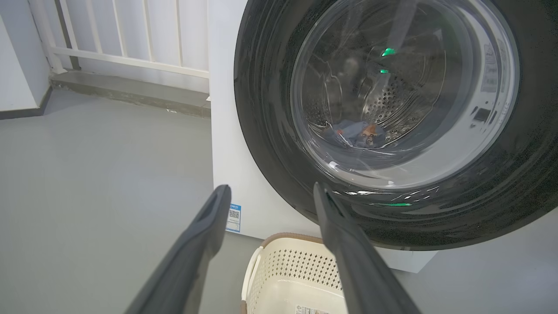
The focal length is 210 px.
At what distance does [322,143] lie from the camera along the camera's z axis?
441 millimetres

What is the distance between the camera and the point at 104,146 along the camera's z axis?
884 mm

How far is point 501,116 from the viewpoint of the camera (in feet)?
1.09

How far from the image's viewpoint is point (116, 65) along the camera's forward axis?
3.872 ft

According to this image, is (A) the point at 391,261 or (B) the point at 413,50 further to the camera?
(A) the point at 391,261

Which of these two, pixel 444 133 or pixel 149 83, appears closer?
pixel 444 133

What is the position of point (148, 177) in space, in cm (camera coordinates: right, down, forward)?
(-47.3, 9.6, 76.8)

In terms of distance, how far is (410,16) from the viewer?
0.972 feet

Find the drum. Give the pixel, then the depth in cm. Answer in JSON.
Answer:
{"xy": [392, 96], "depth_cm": 38.7}

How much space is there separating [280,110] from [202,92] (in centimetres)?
96.0

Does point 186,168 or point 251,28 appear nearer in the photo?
point 251,28

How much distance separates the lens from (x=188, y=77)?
1.15 m

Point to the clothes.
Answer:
[358,132]

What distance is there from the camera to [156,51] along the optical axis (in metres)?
1.05

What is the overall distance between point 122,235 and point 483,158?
82.0 cm

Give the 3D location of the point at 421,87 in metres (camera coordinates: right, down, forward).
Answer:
(0.247, -0.109, 0.358)

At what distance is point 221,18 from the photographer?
1.100 ft

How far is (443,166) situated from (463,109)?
0.11m

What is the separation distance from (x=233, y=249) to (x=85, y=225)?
16.60 inches
